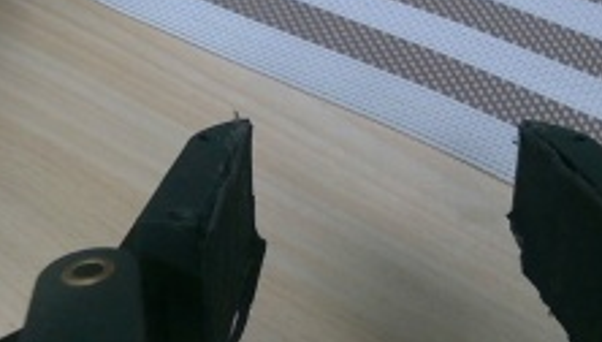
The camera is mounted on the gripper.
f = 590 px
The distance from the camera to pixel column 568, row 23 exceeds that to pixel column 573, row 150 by 7 cm.
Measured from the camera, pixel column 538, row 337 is 12 cm away.
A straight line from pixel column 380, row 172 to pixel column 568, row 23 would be 7 cm long.
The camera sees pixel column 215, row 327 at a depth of 7 cm.
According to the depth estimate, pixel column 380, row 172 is 14 cm from the camera.
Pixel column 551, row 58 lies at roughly 15 cm from the camera.
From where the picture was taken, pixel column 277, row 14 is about 17 cm away.
